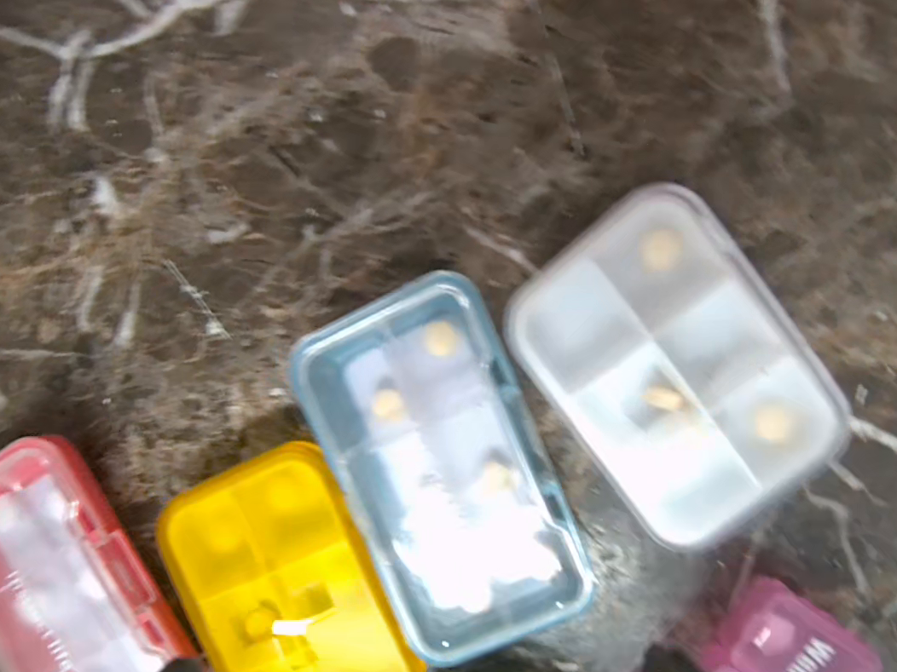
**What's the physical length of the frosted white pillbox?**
About 3.8 in.

